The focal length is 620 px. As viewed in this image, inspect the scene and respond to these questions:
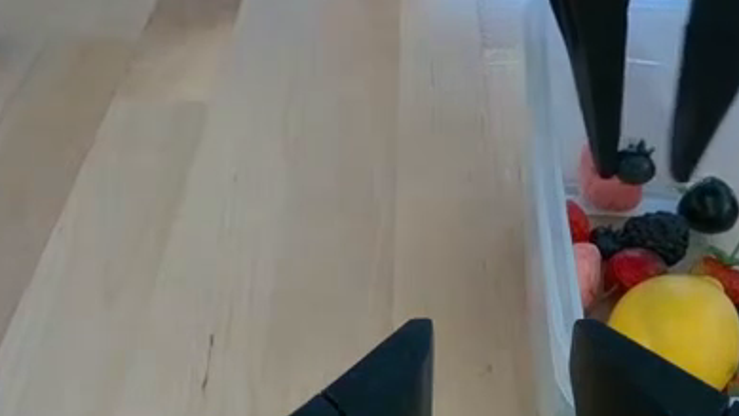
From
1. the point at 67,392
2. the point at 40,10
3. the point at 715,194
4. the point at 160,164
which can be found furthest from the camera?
the point at 40,10

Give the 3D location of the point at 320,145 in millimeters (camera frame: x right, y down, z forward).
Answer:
(-24, -31, 312)

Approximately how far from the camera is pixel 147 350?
23.8 centimetres

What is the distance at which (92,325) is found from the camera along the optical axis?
0.803 ft

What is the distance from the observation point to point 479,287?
0.257 metres

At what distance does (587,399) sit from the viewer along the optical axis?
88 mm

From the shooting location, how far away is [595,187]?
279 mm

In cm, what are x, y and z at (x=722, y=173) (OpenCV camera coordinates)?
(17.9, -1.8, 29.5)

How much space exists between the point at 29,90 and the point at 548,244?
0.910 feet

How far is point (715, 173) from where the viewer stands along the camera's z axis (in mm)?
296

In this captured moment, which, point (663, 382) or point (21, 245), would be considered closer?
point (663, 382)

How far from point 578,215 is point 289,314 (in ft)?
0.444

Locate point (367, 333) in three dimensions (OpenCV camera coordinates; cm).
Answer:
(0.0, 5.0, 24.3)

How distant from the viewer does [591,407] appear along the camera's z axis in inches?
3.39

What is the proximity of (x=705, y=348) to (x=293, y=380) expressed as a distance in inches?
5.92

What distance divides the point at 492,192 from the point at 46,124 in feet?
0.722

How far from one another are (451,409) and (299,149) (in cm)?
15.0

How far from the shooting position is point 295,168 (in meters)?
0.302

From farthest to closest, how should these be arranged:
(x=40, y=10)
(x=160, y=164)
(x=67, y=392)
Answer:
1. (x=40, y=10)
2. (x=160, y=164)
3. (x=67, y=392)

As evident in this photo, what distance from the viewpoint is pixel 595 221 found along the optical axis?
0.931 feet

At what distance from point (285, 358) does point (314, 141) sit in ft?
0.391

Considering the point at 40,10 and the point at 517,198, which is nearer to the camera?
the point at 517,198

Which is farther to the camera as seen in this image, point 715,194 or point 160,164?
point 160,164
